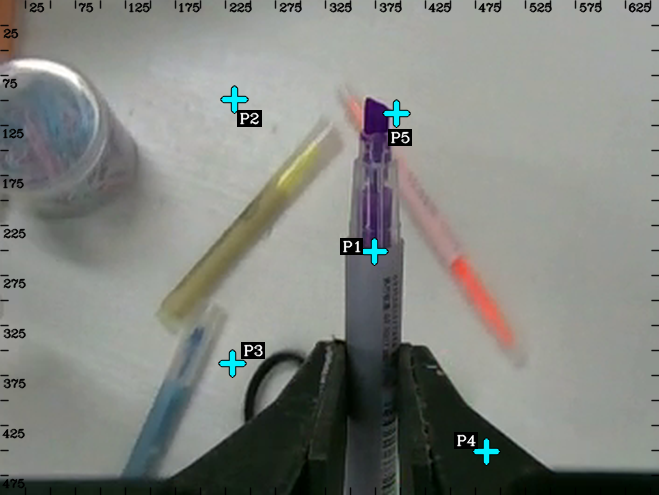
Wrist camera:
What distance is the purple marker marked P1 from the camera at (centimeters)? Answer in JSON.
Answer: {"answer_cm": 13.2}
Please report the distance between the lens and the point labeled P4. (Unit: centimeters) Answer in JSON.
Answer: {"answer_cm": 8.7}
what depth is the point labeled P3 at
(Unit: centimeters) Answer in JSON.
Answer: {"answer_cm": 33.1}
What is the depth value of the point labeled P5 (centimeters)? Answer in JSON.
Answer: {"answer_cm": 35.4}
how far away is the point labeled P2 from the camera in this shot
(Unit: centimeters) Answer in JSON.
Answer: {"answer_cm": 35.8}
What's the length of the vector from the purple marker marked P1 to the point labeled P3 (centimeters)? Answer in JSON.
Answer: {"answer_cm": 21.2}
